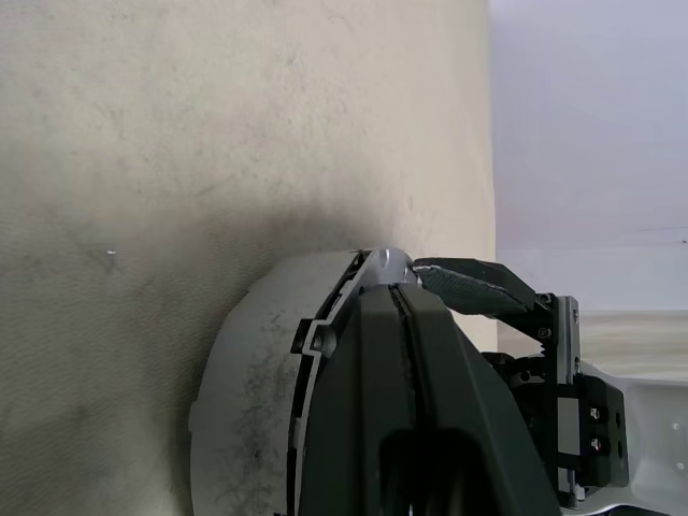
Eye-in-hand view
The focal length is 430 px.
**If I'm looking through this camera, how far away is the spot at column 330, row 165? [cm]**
approximately 16.1cm

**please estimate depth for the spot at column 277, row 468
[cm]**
approximately 7.7cm

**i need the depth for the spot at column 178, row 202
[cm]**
approximately 9.3cm

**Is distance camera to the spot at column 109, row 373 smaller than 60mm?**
no

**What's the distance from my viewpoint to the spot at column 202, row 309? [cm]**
approximately 9.8cm

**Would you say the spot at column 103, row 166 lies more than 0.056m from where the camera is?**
yes

